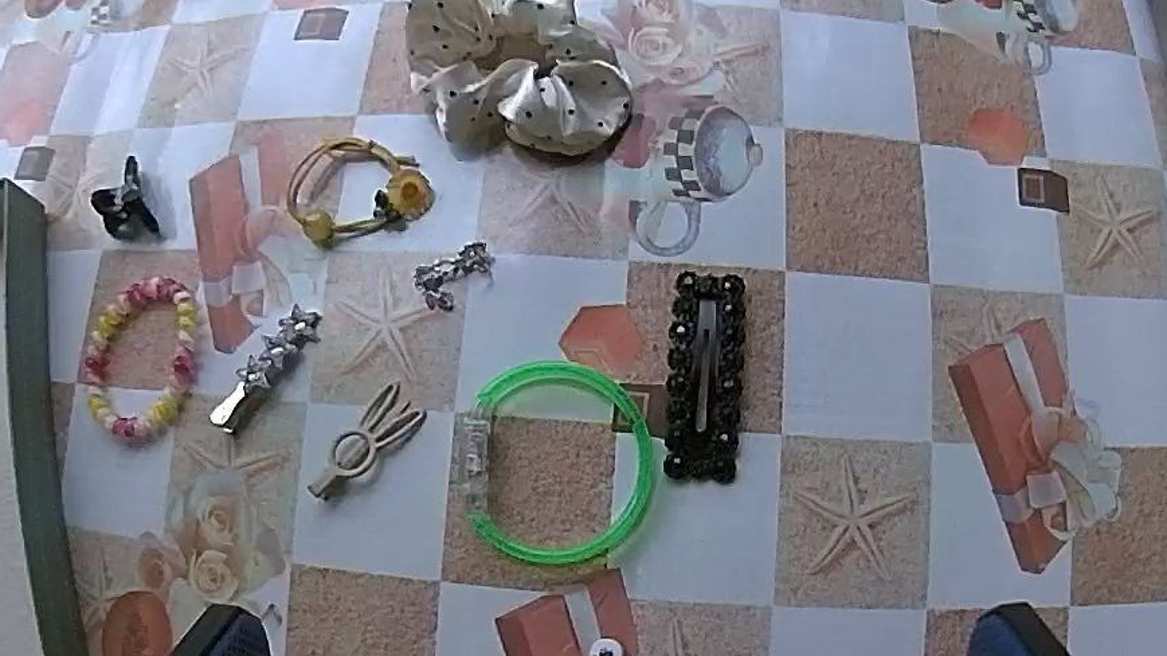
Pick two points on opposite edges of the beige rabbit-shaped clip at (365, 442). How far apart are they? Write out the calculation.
Real span ≈ 5.2 cm
Opposite edges: (313, 495), (406, 403)
Apparent span = √((406 - 313)² + (495 - 403)²) = 131 px
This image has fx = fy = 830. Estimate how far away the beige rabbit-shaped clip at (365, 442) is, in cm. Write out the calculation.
Depth = focal length × real span / apparent span = 830 × 5.2 / 131 = 32.9 cm
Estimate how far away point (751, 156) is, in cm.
34.1
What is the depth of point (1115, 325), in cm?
31.5
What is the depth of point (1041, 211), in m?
0.330
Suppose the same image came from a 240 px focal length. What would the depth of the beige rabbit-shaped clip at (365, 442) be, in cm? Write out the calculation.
Depth = focal length × real span / apparent span = 240 × 5.2 / 131 = 9.5 cm
